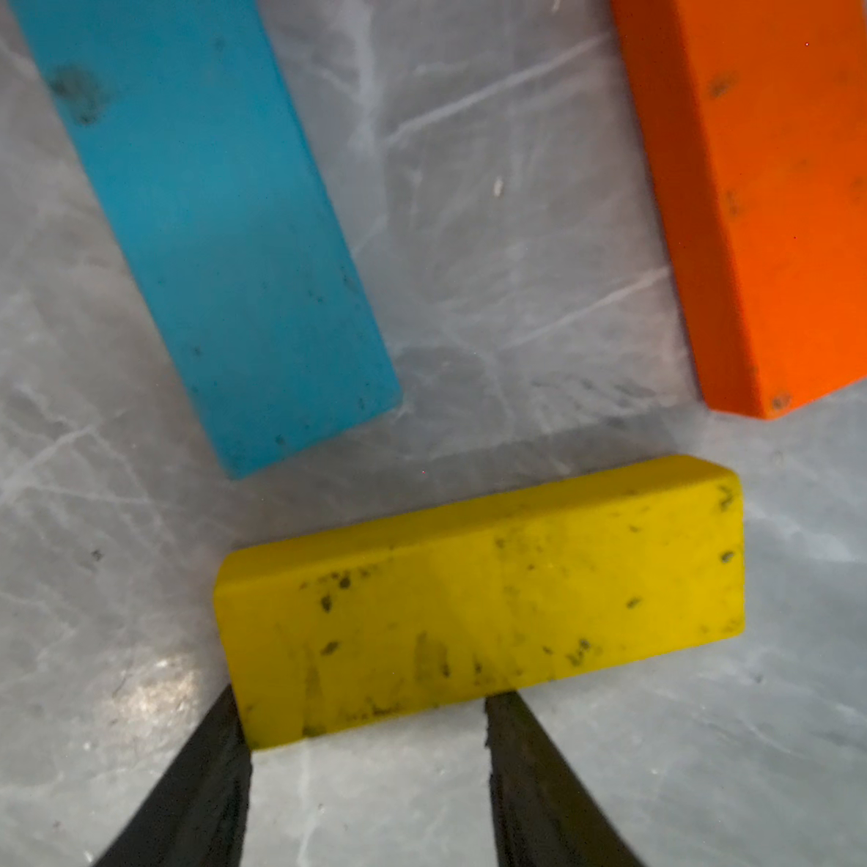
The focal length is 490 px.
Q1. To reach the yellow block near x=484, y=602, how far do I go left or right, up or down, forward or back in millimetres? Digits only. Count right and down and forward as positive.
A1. 18, -27, -1

